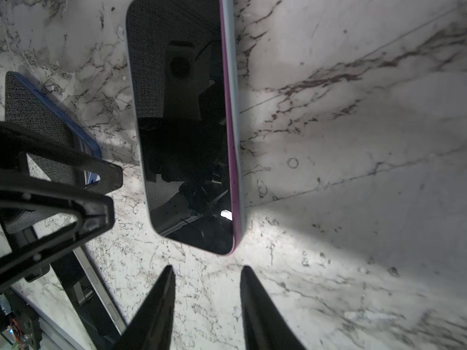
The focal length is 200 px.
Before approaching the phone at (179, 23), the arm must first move 1.4 centimetres to the left and 10.2 centimetres up.
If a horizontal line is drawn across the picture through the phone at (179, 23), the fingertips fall below it.
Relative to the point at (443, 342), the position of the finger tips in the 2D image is higher.
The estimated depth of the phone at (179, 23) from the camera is 11.2 centimetres.
